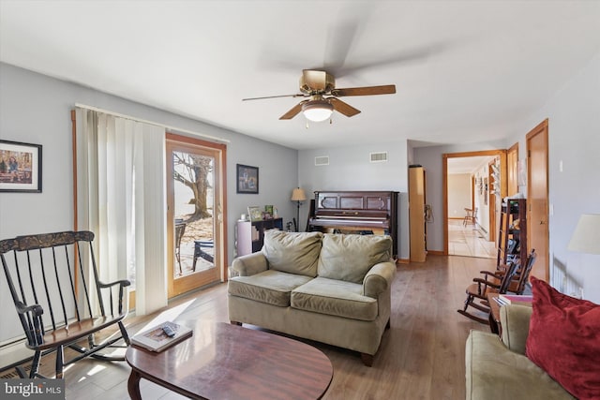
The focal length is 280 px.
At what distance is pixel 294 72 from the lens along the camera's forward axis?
246 cm

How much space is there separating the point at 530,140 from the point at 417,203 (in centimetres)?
203

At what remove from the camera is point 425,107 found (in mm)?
3445

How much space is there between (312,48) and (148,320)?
311 centimetres

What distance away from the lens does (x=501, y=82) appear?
107 inches

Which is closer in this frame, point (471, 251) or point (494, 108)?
point (494, 108)

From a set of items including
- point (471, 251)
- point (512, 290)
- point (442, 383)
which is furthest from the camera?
point (471, 251)

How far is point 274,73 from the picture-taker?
2.47 metres

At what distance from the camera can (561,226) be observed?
2873 millimetres

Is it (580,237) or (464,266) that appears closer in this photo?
(580,237)

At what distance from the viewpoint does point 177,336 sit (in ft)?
5.81

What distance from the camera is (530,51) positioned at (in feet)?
7.00

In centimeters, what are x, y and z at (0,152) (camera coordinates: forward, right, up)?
(223, -235, 38)

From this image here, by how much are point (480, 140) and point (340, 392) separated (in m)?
5.34

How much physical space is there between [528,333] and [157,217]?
3.46 metres

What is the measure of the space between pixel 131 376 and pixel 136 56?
219cm

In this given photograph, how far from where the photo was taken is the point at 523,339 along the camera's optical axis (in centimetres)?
150

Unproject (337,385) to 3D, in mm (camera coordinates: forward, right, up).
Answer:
(1956, 262, -1279)

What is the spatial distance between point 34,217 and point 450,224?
12.6m

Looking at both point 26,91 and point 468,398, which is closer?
point 468,398

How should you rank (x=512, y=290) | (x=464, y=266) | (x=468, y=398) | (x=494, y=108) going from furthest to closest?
(x=464, y=266)
(x=494, y=108)
(x=512, y=290)
(x=468, y=398)

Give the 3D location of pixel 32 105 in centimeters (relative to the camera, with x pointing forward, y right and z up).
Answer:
(241, -227, 80)

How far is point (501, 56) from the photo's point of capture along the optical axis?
222 cm
